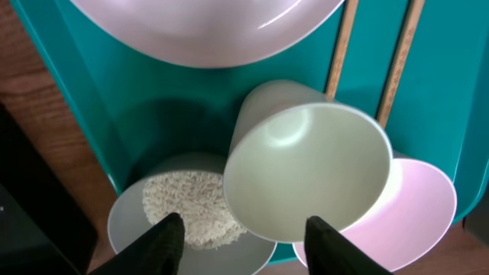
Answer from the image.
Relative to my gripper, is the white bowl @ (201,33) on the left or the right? Left
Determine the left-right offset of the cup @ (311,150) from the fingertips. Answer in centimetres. Right: 4.7 centimetres
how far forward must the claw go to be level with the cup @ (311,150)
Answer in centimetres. 8.3 centimetres
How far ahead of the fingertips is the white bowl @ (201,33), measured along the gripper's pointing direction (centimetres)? 9.9 centimetres
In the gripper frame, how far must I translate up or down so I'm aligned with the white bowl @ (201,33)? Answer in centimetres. Up: 6.3 centimetres
